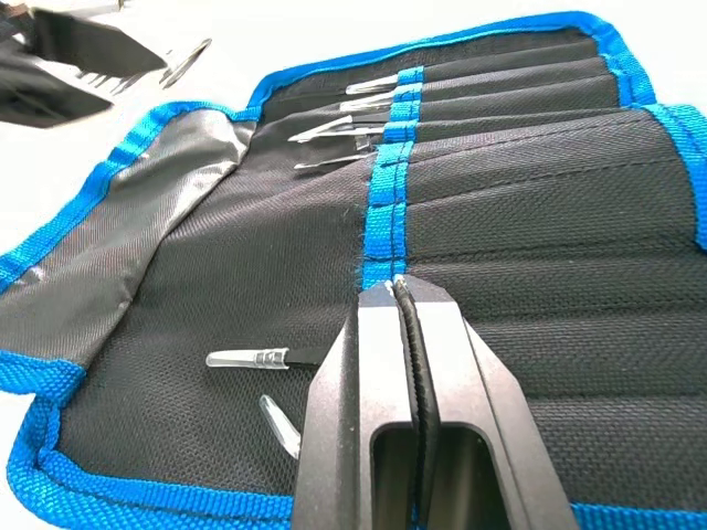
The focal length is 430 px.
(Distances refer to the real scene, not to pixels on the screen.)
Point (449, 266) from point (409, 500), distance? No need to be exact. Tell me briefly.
About 6 cm.

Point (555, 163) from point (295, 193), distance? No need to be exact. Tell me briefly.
About 8 cm.

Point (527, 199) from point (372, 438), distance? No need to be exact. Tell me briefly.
About 8 cm.

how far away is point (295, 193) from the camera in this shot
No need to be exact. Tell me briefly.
Point (295, 193) sits about 15 cm away.

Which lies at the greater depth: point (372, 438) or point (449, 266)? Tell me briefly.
Point (449, 266) is further.

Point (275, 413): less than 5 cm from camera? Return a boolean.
False

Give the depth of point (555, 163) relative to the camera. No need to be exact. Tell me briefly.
That's 12 cm.

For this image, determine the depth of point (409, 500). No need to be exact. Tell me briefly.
Roughly 6 cm.

